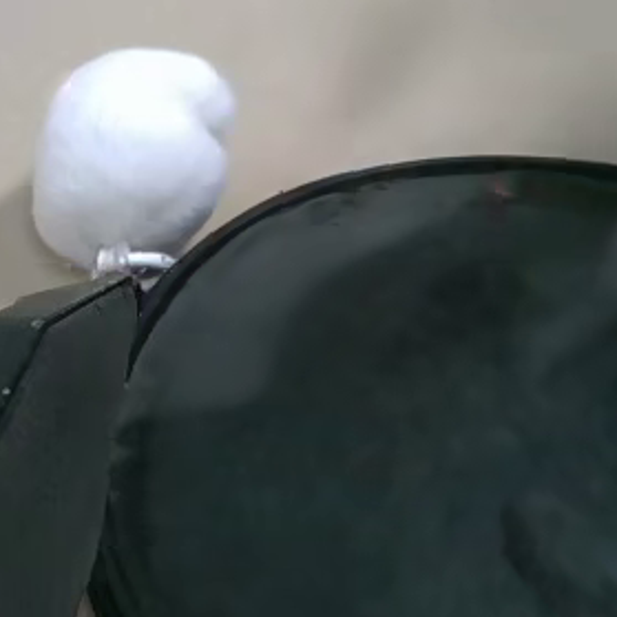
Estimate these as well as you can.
Would you mind estimating how wide the white pompom at (129, 166) is, in cm? 4.5
what depth is the white pompom at (129, 166) at
[cm] 20.5
